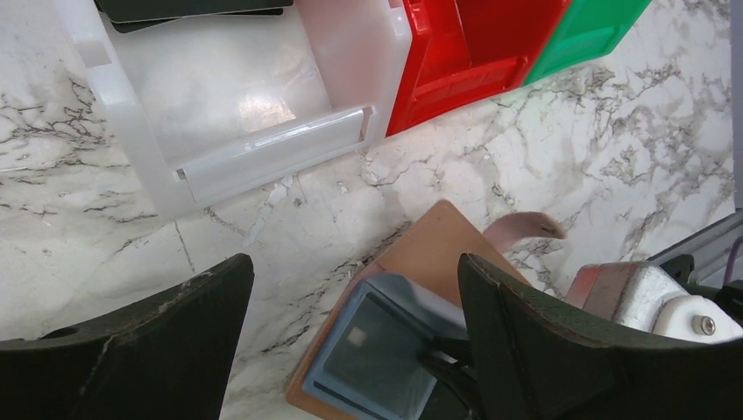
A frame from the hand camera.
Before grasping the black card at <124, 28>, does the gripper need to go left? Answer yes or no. Yes.
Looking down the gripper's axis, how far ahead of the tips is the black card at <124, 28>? 0.096m along the approach axis.
